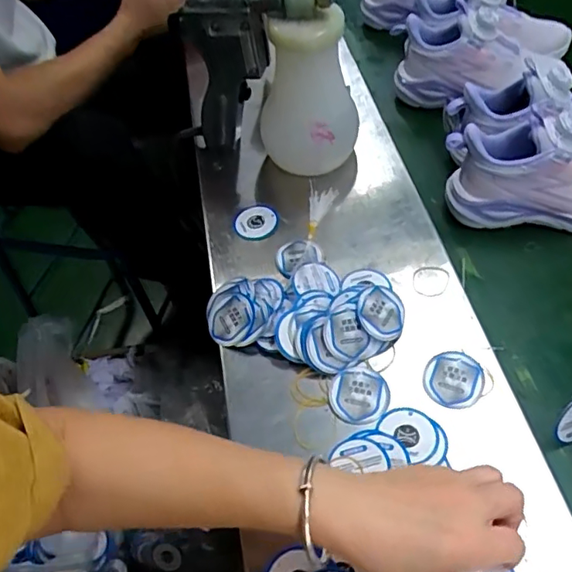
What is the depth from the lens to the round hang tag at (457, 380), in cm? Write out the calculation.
Edge pixels: (422, 380), (485, 380)
Physical size parallel to the image plane ≈ 5.3 cm
Size in the image = 485 − 422 = 63 px
Focal length ≈ 540 px
Depth = focal length × physical size / size in the image = 540 × 5.3 / 63 = 45.4 cm
